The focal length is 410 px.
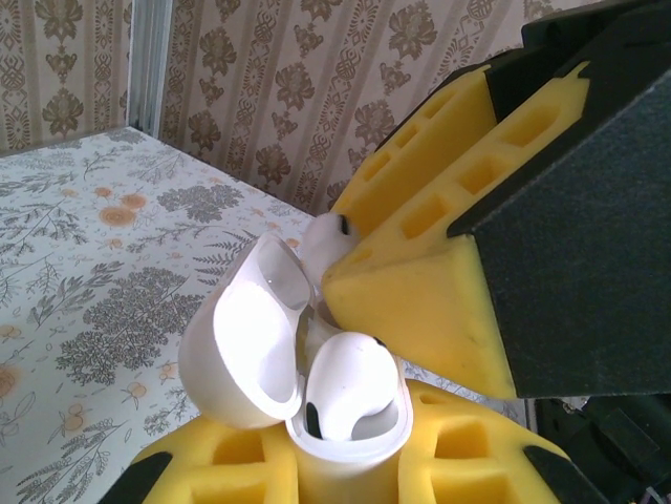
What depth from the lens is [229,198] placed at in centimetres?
61.1

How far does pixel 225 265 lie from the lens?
48.9 centimetres

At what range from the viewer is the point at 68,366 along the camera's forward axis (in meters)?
0.33

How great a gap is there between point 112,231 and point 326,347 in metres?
0.48

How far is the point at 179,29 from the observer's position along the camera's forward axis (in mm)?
660

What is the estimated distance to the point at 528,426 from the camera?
1.471 ft

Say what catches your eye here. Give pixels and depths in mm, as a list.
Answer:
- open charging case [348, 454]: 60 mm
- lid [246, 347]: 63 mm

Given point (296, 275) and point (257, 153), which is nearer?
point (296, 275)

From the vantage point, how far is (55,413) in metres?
0.29

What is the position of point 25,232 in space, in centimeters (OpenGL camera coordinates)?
(-32.7, 2.1, -42.2)

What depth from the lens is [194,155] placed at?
75.9 cm

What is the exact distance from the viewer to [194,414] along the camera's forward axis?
330mm

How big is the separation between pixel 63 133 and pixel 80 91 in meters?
0.07

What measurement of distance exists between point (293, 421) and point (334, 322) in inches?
1.19

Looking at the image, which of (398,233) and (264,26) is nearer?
(398,233)

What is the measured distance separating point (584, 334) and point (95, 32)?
2.423 ft

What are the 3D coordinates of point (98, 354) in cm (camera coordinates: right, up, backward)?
(-20.4, -8.6, -34.3)
